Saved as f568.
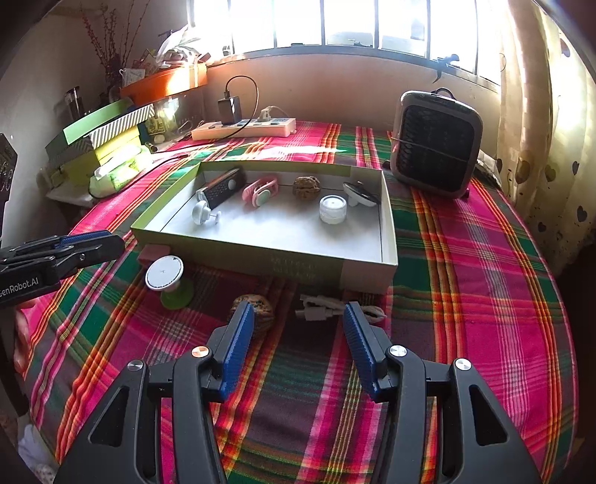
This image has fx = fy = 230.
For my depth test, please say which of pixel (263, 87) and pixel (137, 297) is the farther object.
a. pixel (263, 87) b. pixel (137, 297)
a.
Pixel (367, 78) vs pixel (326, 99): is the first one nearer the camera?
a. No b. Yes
b.
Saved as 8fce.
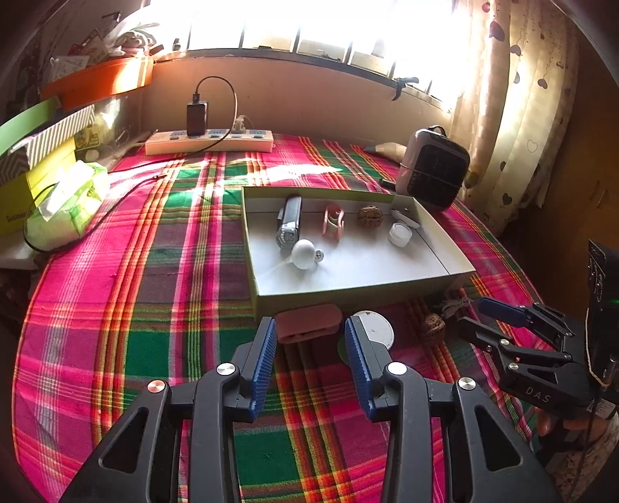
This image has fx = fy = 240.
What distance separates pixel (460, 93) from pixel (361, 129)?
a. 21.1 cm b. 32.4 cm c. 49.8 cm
b.
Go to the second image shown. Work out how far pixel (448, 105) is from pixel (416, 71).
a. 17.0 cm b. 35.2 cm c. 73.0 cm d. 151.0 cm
a.
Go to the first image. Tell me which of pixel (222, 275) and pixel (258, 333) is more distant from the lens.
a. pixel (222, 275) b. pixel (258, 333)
a.
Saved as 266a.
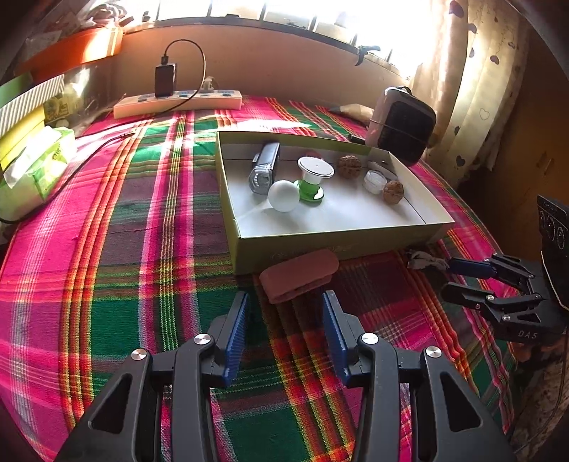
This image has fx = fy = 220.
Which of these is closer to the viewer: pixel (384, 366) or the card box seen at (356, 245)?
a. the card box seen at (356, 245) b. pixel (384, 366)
b.
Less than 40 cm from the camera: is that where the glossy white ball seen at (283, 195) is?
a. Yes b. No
a.
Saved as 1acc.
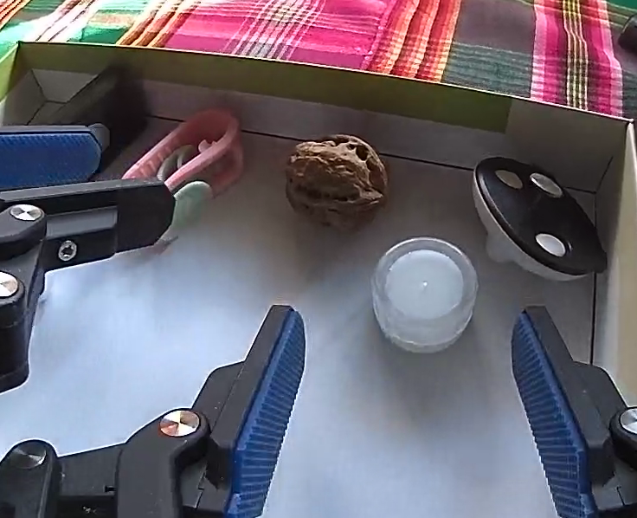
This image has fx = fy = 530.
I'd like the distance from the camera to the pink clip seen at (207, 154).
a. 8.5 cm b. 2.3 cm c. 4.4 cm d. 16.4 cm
d.
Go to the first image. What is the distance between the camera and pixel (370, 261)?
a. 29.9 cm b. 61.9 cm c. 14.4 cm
c.
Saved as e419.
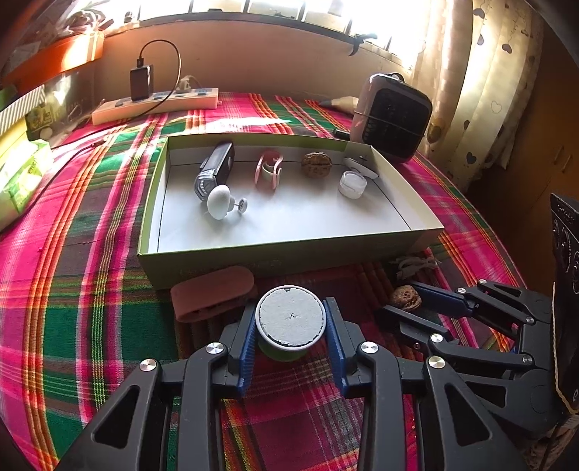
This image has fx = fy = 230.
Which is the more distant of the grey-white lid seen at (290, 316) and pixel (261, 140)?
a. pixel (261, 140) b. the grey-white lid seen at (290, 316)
a.
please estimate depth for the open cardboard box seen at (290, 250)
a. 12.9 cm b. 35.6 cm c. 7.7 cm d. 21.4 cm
a.
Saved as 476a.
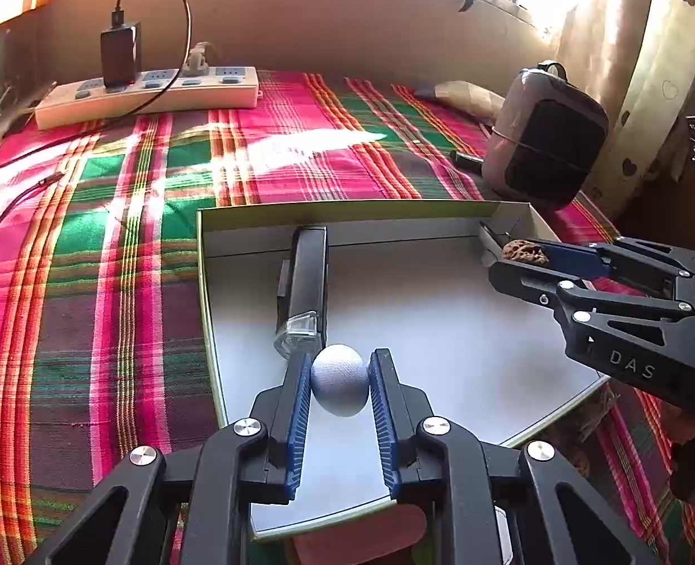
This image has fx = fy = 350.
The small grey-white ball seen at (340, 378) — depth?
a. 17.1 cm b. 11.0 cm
b.
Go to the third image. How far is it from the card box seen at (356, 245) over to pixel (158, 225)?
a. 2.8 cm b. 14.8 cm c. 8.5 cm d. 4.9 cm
b.
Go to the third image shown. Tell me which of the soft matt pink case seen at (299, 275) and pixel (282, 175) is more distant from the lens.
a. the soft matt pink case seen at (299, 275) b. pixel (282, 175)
b.
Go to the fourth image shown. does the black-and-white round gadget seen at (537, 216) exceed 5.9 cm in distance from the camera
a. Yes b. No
a.
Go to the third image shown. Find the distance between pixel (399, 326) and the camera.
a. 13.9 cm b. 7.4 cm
a.
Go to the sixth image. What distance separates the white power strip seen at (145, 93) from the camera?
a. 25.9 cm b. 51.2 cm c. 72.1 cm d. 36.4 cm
a.
